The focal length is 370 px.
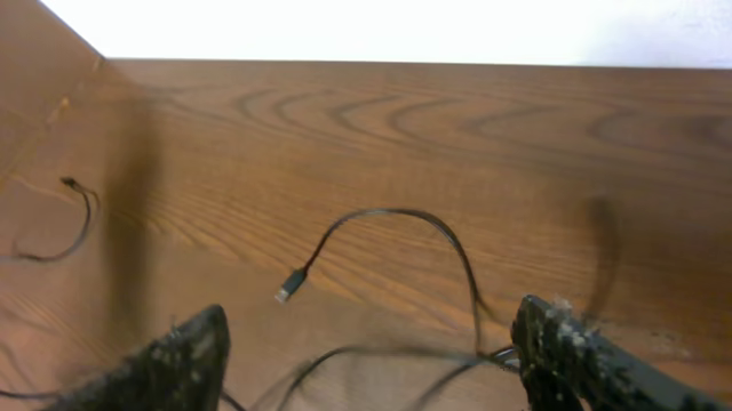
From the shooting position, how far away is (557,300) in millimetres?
346

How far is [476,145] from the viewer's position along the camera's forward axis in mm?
449

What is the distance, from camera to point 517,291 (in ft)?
1.185

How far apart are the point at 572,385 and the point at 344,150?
0.466 m

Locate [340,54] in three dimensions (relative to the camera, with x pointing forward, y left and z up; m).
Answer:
(0.581, 0.035, 0.235)

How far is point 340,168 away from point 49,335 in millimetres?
492

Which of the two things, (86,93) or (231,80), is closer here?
(231,80)

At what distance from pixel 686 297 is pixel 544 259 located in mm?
113

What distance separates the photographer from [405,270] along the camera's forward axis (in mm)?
408

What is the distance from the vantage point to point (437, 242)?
41.0 centimetres

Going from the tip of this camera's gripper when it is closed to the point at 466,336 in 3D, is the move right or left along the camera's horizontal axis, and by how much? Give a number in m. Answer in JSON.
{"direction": "right", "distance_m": 0.100}

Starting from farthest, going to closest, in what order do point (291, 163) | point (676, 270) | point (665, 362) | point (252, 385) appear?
1. point (291, 163)
2. point (252, 385)
3. point (676, 270)
4. point (665, 362)

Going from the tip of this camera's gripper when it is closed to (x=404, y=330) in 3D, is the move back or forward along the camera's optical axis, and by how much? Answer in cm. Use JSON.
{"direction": "forward", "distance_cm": 28.5}

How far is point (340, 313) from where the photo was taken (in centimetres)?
41.0

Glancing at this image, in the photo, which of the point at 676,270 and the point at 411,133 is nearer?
the point at 676,270

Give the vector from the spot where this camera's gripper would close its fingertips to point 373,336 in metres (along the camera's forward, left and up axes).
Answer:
(0.292, -0.011, -0.104)

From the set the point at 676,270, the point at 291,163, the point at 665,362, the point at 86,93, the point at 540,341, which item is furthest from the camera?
the point at 86,93

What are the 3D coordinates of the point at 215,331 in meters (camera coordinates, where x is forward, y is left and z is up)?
(0.090, 0.036, -0.031)

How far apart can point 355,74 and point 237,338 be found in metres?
0.407

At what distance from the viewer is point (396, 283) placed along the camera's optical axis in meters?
0.404

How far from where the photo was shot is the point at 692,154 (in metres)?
0.365

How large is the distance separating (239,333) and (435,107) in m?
0.376

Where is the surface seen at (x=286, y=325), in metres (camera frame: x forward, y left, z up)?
(0.424, 0.087, -0.140)

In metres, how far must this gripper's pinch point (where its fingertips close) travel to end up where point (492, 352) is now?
0.297

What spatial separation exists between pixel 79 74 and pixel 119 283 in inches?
24.29

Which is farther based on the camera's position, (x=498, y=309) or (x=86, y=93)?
(x=86, y=93)

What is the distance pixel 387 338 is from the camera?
38.2 cm
